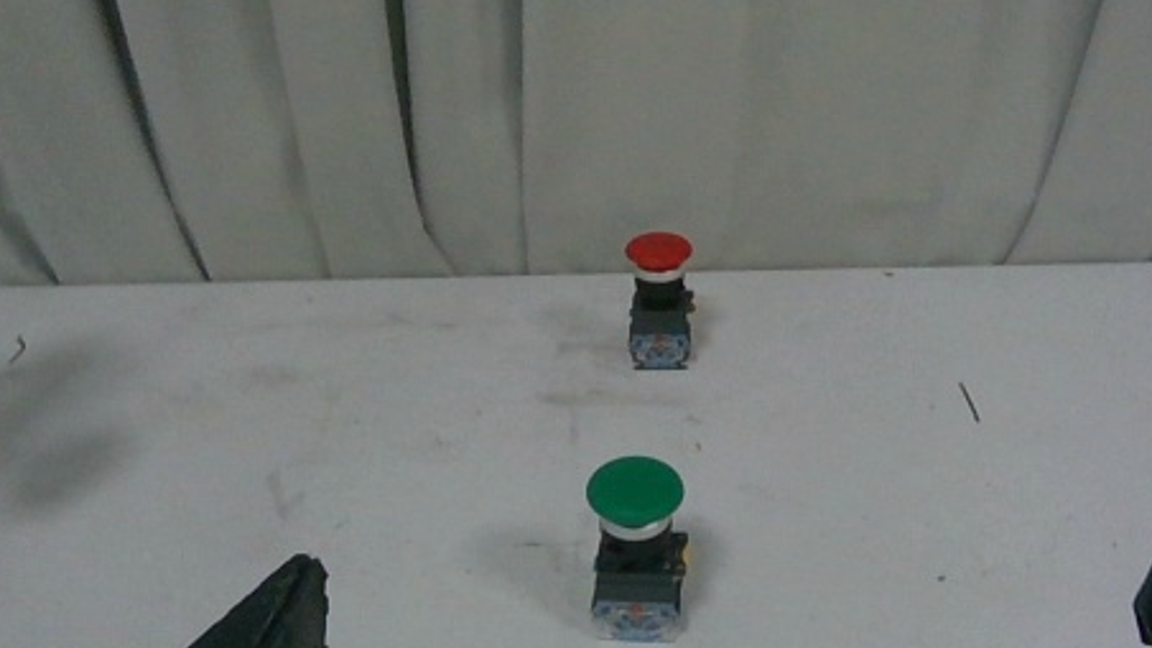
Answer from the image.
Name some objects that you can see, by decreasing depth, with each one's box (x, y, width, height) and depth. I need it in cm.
red push button: [624, 232, 69, 41]; 57.6 cm
green push button: [586, 457, 100, 81]; 39.3 cm

